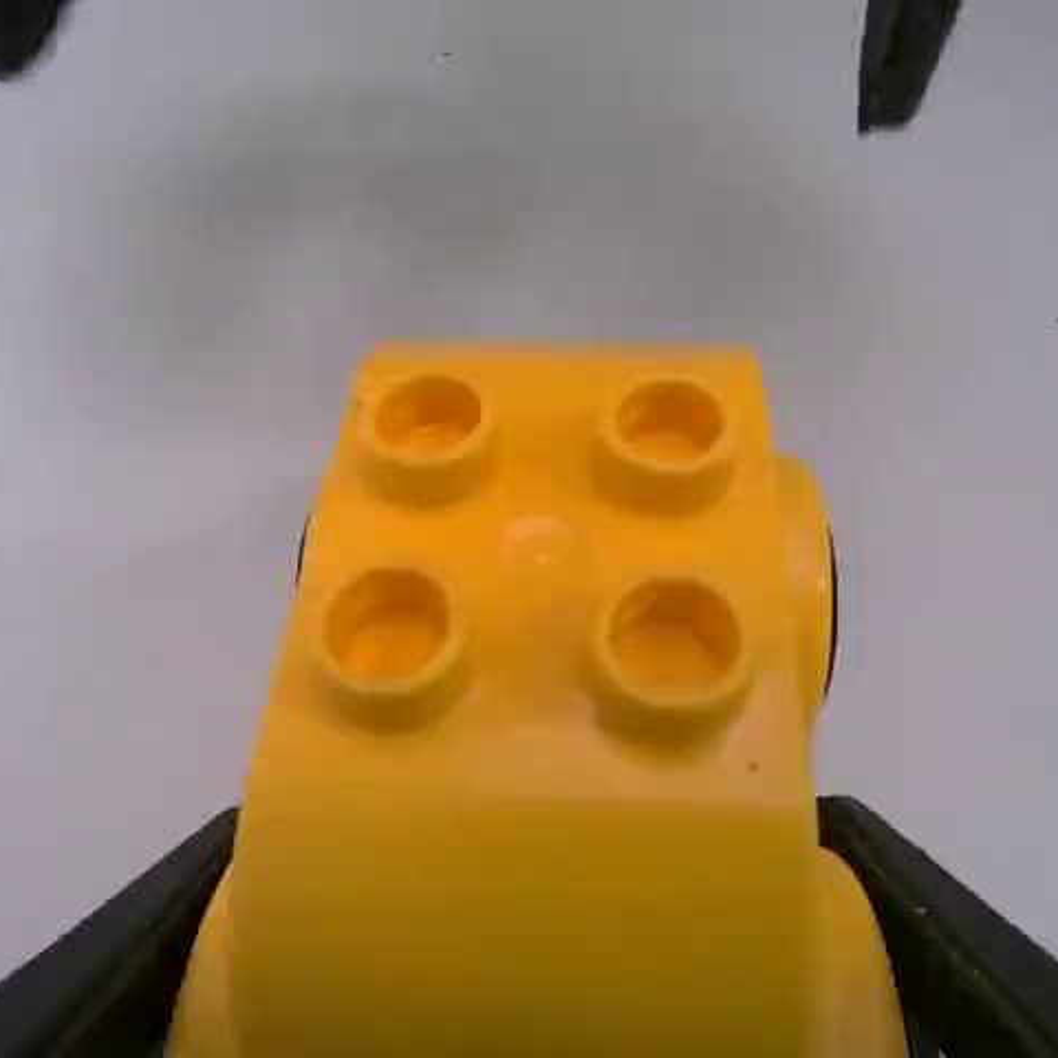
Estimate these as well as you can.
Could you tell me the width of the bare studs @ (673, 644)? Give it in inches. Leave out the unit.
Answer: 0.5
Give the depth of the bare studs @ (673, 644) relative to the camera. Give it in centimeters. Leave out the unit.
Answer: 7.0
